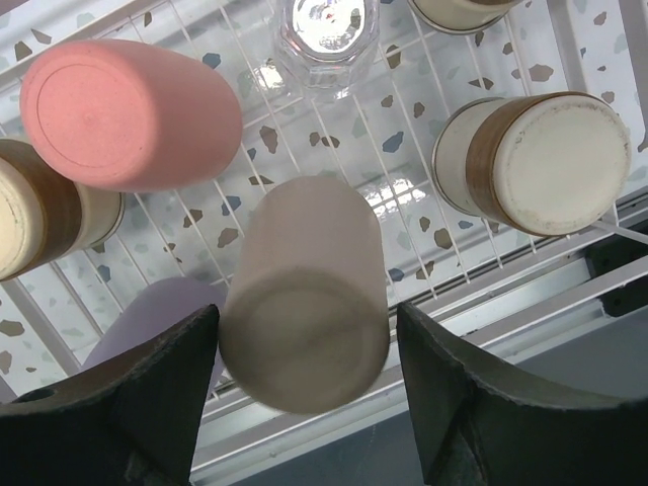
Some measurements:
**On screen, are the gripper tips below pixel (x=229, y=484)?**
no

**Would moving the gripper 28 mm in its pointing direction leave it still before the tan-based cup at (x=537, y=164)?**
yes

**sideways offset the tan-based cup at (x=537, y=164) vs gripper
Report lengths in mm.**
104 right

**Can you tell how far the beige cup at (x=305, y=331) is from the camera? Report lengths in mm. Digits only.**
136

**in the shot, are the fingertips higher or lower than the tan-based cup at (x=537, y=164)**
lower

